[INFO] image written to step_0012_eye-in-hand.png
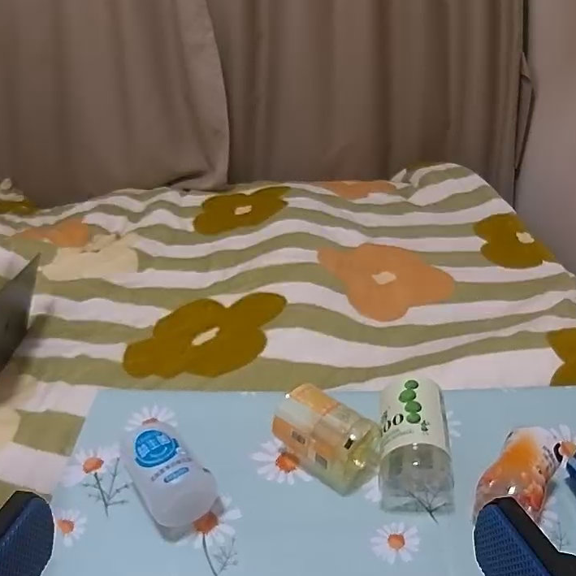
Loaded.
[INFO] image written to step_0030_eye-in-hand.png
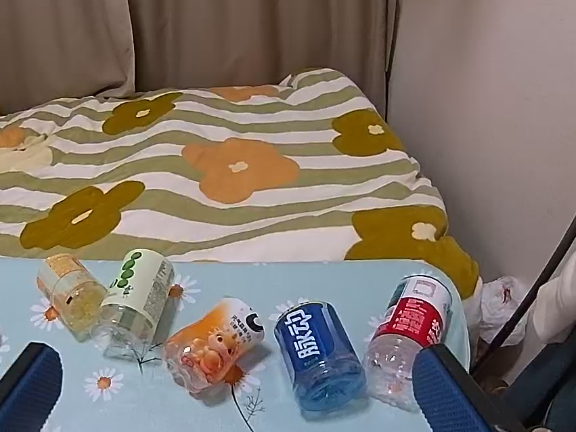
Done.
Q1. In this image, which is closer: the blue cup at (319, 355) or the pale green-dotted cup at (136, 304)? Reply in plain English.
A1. The blue cup is closer.

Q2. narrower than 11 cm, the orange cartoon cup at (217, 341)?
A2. Yes

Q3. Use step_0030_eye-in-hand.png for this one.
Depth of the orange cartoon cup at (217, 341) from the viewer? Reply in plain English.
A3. About 36.3 cm.

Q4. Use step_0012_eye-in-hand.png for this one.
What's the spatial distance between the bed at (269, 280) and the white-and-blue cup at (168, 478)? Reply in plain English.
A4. I get 67.5 cm.

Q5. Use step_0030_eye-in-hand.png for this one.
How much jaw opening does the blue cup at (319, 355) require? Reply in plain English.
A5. Looks like 6.0 cm.

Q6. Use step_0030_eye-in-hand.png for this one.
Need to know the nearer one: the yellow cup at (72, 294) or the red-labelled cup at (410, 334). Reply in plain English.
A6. The closer one is the red-labelled cup.

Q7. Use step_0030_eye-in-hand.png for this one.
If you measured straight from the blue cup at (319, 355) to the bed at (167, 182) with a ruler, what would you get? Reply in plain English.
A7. 68.8 cm or so.

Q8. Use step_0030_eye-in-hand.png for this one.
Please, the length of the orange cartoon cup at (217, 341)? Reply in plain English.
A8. 9.7 cm or so.

